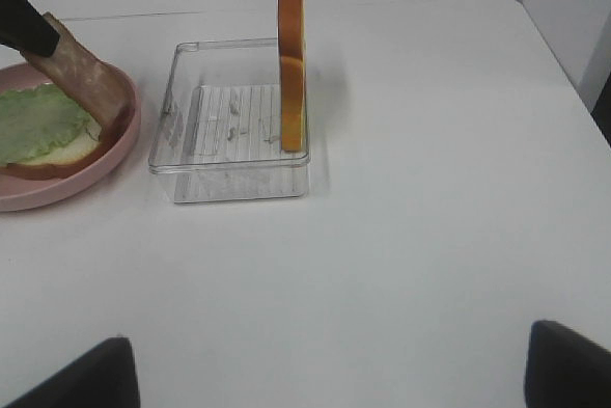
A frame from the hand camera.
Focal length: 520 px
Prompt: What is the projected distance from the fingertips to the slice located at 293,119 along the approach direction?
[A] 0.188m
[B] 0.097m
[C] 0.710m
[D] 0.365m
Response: [D] 0.365m

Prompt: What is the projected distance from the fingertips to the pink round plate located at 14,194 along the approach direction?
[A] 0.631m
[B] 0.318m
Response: [B] 0.318m

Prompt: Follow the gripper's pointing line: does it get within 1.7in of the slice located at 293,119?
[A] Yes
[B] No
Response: [A] Yes

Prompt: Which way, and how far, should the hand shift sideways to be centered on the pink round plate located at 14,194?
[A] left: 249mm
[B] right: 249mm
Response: [A] left: 249mm

